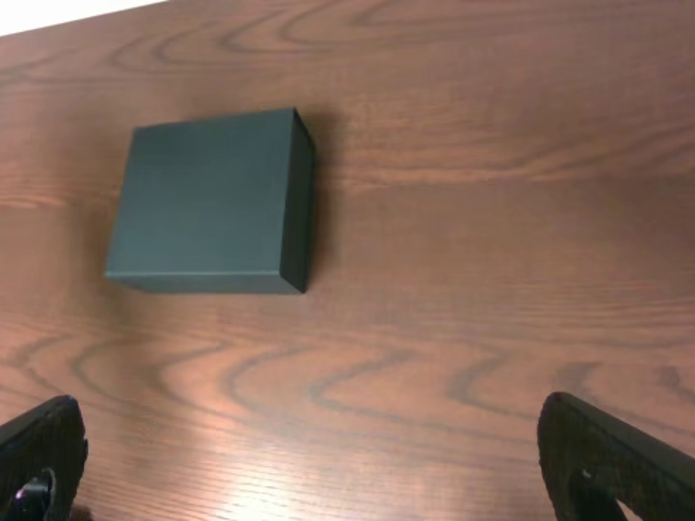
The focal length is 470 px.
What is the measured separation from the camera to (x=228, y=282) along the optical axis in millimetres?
475

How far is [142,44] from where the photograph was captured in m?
0.692

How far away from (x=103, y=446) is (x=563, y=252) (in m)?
0.528

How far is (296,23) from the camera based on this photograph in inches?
24.87

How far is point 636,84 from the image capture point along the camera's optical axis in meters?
0.499

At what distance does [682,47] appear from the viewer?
0.501 meters

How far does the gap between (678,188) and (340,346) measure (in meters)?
0.348

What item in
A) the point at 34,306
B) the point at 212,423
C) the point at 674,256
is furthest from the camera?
the point at 34,306

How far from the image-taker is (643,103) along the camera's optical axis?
1.613 ft

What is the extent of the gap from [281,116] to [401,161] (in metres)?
0.143

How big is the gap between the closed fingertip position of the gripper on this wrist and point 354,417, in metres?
0.383

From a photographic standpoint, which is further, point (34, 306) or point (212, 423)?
point (34, 306)

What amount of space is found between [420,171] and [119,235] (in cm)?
33.4

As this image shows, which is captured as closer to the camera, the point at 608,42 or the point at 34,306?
the point at 608,42

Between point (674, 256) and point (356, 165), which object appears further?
point (356, 165)

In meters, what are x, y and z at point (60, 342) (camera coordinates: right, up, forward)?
(-0.362, -0.103, 0.559)

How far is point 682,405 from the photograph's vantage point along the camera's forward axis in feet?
1.332

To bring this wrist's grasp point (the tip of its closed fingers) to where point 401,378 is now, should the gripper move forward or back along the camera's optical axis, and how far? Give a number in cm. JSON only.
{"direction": "forward", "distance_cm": 36.6}

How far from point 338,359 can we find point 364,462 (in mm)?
99

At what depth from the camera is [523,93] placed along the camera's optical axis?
1.719 feet

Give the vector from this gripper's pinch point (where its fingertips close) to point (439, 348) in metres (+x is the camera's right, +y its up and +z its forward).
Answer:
(0.096, -0.050, 0.367)

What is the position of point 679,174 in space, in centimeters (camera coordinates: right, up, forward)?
(30.8, 8.0, 46.3)

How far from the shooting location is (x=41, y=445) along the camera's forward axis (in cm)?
7.8

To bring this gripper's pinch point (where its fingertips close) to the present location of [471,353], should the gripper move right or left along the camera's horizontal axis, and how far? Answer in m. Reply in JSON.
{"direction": "right", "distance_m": 0.124}

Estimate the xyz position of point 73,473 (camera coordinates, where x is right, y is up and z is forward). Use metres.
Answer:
(-0.055, -0.043, 0.088)

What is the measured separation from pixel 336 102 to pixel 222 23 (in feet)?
0.792

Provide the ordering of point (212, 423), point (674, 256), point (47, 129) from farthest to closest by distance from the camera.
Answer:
1. point (47, 129)
2. point (212, 423)
3. point (674, 256)
